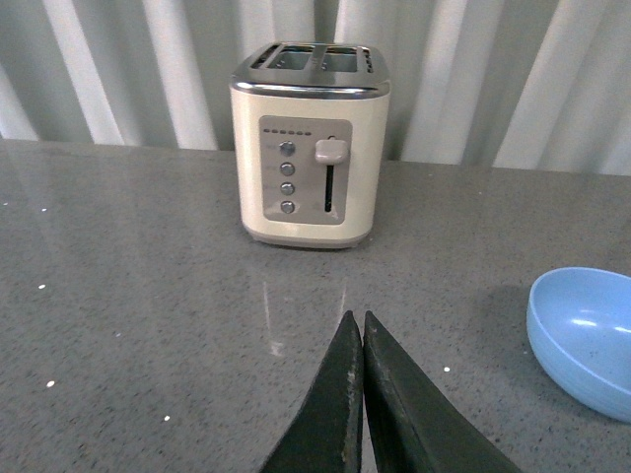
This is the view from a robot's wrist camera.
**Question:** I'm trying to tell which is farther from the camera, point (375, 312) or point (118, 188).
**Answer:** That's point (118, 188).

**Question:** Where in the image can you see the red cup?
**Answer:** I'd need a view that shows the red cup, and this one doesn't.

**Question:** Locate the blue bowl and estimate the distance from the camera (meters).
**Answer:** (583, 338), 0.339 m

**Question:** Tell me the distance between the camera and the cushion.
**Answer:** I'd need a view that shows the cushion, and this one doesn't.

